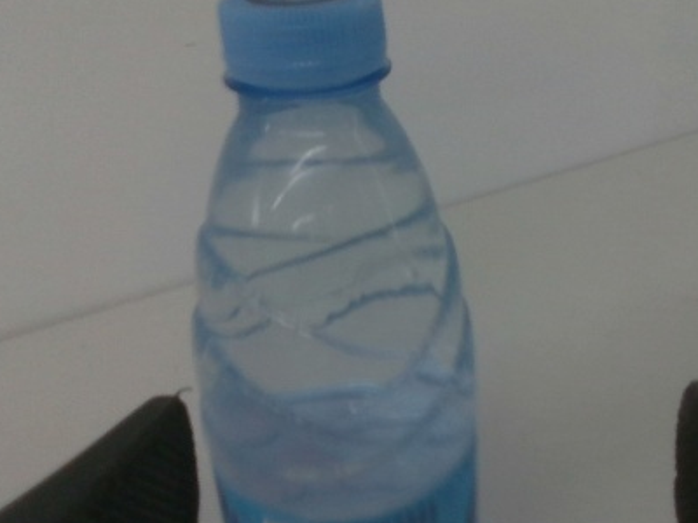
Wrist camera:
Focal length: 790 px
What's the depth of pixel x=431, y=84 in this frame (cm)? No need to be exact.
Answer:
38 centimeters
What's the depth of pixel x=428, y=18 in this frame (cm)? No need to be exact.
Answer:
37 centimeters
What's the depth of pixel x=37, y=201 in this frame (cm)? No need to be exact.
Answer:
33 centimeters
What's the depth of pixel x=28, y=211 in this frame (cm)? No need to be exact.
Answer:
33 centimeters
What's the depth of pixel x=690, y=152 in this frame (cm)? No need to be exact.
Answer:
49 centimeters
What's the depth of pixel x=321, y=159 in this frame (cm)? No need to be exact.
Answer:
37 centimeters
